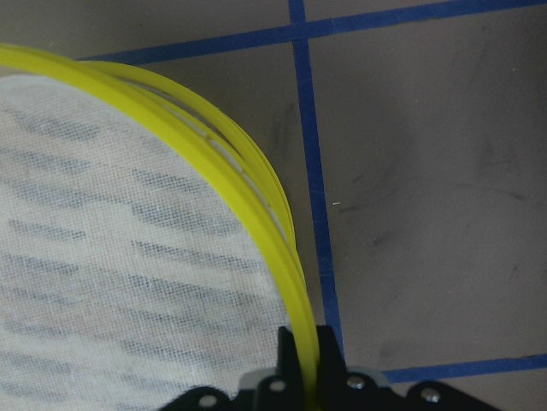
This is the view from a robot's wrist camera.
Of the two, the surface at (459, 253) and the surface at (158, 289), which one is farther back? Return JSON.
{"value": "surface at (459, 253)"}
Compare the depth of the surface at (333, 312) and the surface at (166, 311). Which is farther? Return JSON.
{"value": "surface at (333, 312)"}
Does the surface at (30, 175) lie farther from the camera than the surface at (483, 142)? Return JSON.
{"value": false}
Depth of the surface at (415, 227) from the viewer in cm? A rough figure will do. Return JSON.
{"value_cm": 26}
